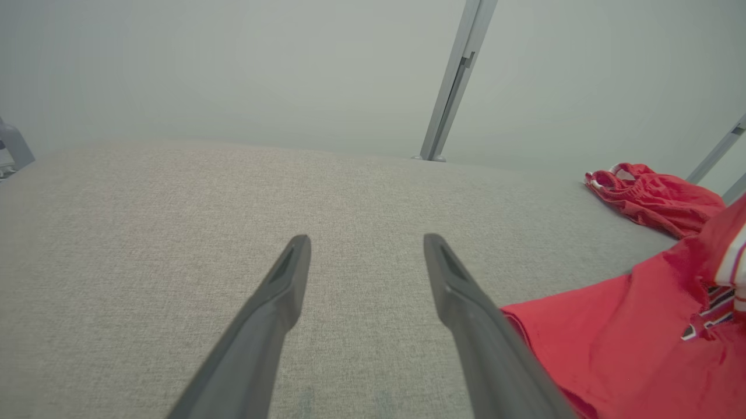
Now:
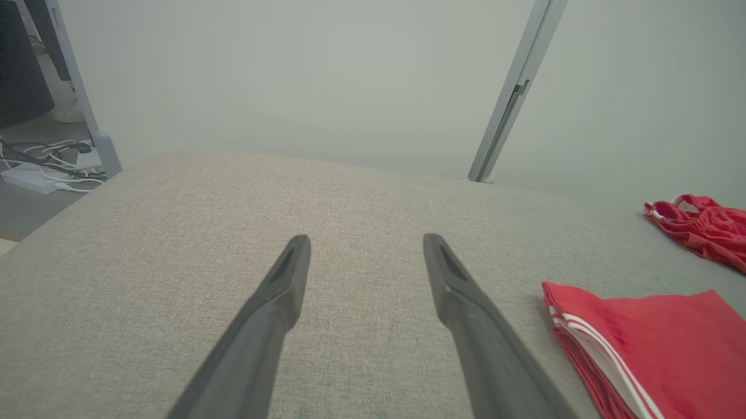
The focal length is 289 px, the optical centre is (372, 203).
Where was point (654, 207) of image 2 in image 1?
[593, 177]
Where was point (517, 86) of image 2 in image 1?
[463, 59]
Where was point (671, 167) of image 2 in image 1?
[612, 136]
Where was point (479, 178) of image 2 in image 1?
[431, 156]
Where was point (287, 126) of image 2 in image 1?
[221, 108]
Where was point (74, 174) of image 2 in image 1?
out of view
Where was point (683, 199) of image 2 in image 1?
[620, 167]
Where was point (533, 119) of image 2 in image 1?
[481, 92]
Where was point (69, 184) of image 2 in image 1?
out of view
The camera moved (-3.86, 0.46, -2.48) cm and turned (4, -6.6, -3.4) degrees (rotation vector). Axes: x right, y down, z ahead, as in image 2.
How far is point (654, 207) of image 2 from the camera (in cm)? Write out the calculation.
Match in image 1: (593, 177)
Lens distortion: too large to triangulate
Depth by eye ≈ 46.8 cm
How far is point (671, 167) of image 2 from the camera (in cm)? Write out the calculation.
Match in image 1: (612, 136)
Lens distortion: too large to triangulate
Depth by eye ≈ 78.8 cm
